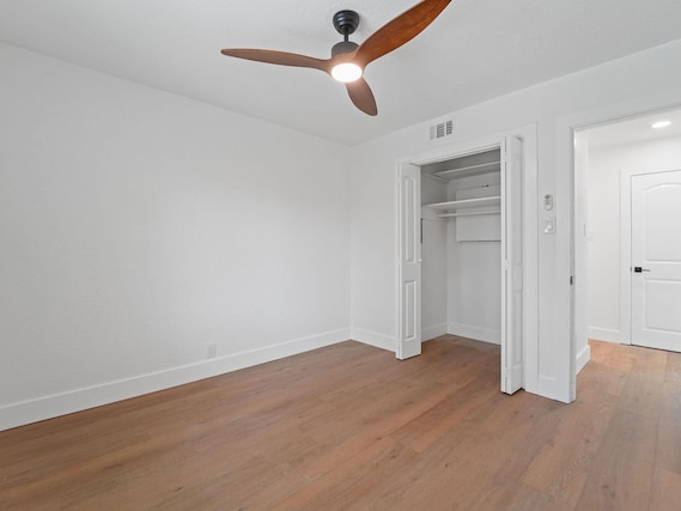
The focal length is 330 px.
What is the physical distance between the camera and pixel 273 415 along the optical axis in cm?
251

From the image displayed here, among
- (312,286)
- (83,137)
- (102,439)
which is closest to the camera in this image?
(102,439)

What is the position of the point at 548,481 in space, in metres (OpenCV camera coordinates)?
(1.12, 1.22, 1.77)

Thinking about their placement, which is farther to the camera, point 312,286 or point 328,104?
point 312,286

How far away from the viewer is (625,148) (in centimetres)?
424

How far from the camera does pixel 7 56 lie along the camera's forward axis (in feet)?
7.73

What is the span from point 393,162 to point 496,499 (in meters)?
3.38

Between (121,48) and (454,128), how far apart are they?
9.58ft

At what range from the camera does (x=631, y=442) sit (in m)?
2.11

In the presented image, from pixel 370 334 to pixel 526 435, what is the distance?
229cm

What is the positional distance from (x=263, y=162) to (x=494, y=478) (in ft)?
11.2

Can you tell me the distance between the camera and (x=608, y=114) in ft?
8.01

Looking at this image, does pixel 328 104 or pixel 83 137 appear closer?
pixel 83 137

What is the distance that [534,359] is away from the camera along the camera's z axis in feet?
9.36

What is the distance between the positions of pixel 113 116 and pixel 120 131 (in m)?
0.12

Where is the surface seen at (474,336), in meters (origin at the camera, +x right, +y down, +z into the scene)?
(1.85, 1.12, 4.54)

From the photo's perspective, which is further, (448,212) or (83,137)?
(448,212)

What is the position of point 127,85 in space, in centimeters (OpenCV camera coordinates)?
(-179, -143, 282)

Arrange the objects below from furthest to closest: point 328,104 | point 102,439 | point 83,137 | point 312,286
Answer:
point 312,286 > point 328,104 > point 83,137 > point 102,439

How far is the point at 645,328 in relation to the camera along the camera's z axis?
4069mm

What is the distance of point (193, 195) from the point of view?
3.18m

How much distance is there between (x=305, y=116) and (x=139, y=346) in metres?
2.73

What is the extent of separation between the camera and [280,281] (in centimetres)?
383
